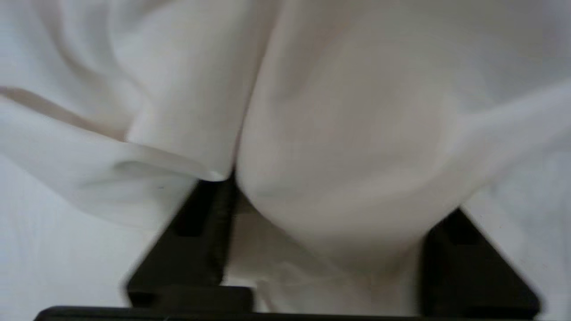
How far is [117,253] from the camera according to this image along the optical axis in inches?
5.94

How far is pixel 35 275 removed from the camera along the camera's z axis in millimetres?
166

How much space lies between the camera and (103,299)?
0.495 ft

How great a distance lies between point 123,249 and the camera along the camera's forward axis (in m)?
0.15

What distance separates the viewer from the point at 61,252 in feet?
0.53

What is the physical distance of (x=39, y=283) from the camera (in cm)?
16.5

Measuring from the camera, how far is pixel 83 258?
6.19 inches

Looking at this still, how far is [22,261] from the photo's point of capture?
169 millimetres

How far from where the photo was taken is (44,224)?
16.6 cm

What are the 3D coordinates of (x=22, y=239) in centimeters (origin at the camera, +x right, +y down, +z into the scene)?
(-15.6, 4.4, 17.1)
